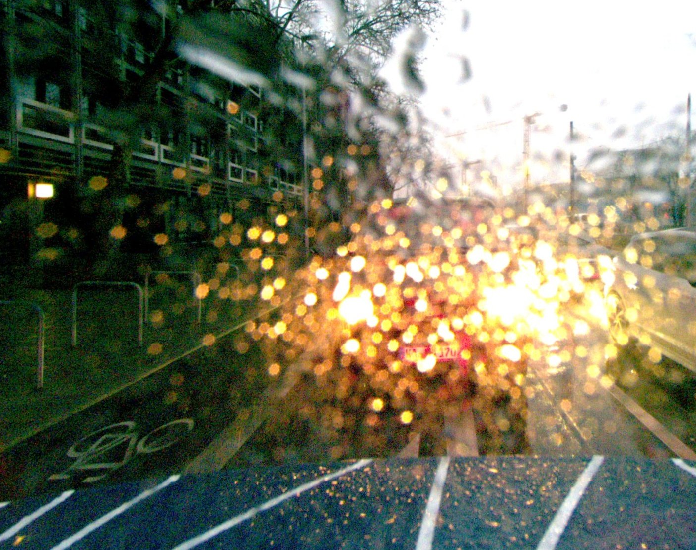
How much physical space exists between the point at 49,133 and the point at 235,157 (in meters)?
16.1

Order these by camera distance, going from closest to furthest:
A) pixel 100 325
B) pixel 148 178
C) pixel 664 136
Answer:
pixel 100 325 → pixel 148 178 → pixel 664 136

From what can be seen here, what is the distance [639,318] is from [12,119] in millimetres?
18028

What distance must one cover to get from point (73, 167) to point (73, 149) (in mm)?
633

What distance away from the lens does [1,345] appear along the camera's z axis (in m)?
7.84

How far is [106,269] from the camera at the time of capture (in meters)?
13.7

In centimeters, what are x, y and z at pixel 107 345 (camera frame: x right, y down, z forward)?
(-331, 96, 768)

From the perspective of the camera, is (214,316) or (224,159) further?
(224,159)

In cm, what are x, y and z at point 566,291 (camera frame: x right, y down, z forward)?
(467, 36, 888)

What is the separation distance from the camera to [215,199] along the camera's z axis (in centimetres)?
3296

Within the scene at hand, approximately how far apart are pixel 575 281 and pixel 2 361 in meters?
9.26

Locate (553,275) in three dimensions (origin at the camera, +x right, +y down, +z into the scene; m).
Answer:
(4.62, 0.04, 9.37)

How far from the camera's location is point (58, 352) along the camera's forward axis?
7369mm

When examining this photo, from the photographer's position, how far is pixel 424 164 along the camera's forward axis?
5880 centimetres

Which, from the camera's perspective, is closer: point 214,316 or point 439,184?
point 214,316

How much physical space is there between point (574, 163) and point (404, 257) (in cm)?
3472

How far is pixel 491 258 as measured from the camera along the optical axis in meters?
5.20

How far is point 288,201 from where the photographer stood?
139ft

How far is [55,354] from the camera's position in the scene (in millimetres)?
7157

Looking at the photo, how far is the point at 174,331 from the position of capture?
8359 mm

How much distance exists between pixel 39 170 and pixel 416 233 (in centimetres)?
1744

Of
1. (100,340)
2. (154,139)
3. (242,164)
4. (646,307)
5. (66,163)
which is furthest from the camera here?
(242,164)

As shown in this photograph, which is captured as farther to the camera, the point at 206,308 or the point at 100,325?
the point at 206,308
